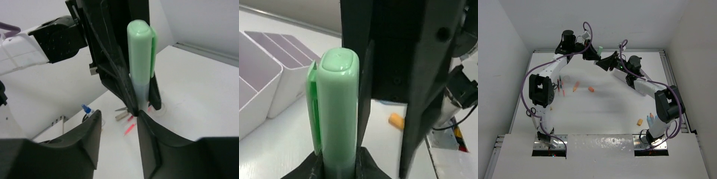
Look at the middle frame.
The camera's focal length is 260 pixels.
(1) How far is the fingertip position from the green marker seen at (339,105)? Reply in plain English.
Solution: Measured from the fingertips, the green marker seen at (339,105) is 64 mm away.
